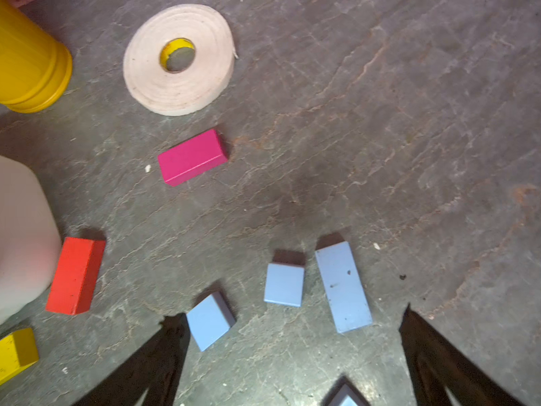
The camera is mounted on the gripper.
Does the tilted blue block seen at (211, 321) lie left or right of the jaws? For the tilted blue block seen at (211, 321), it's left.
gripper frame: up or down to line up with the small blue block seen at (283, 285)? In the gripper's own frame, pointing straight at the small blue block seen at (283, 285) requires the gripper to move down.
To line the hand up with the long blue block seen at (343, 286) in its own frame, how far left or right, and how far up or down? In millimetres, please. The in-plane displacement from the gripper axis to the long blue block seen at (343, 286) amounts to 39 mm to the right and 49 mm down.
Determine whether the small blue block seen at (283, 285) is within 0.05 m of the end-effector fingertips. No
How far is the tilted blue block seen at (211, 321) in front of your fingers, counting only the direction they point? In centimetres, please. The tilted blue block seen at (211, 321) is 6.0 cm ahead.
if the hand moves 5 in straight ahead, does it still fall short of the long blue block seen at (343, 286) No
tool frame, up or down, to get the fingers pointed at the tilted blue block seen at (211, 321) In the gripper frame, the vertical direction toward the tilted blue block seen at (211, 321) is down.
